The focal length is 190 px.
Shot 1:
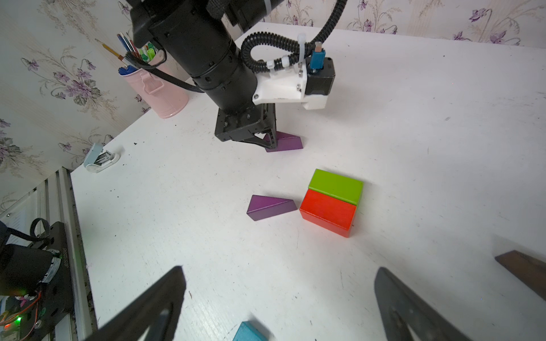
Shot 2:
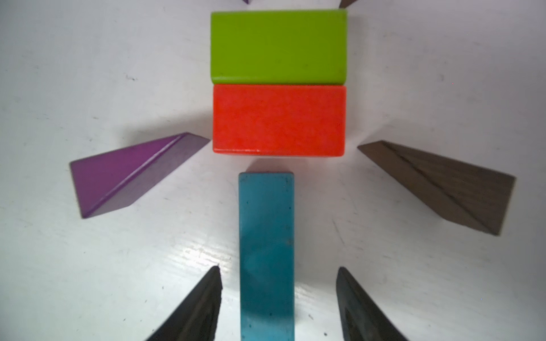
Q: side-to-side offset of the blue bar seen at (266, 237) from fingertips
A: left 0.004 m
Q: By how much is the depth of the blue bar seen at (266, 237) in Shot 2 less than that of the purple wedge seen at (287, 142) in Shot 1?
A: 0.212 m
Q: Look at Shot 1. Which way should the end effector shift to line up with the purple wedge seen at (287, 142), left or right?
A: right
